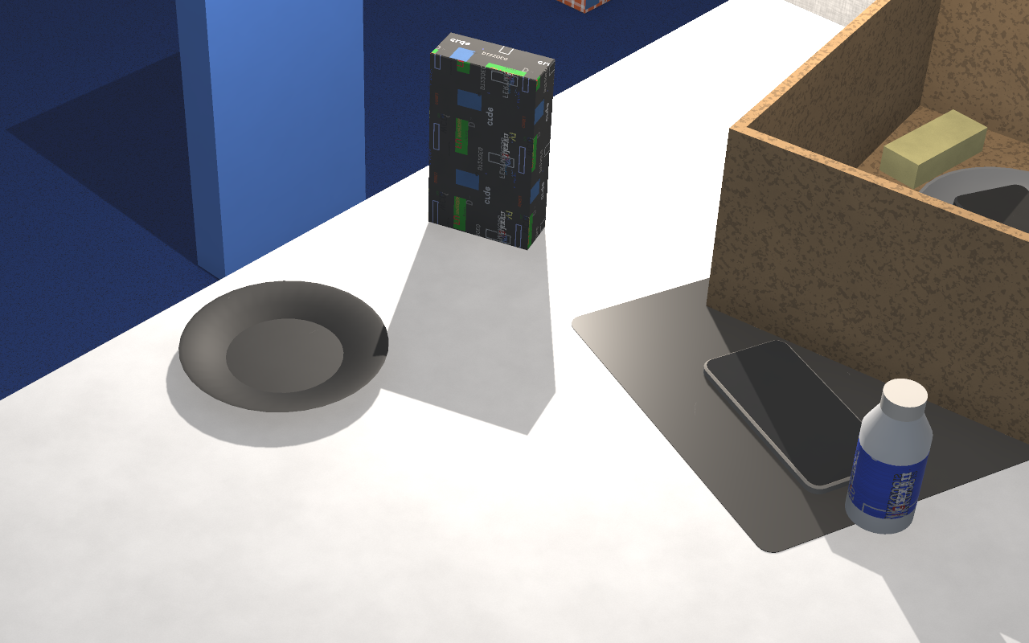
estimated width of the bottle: 5 cm.
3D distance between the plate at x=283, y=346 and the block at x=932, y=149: 62 cm.
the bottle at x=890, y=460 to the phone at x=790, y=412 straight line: 14 cm.
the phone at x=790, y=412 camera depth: 139 cm.
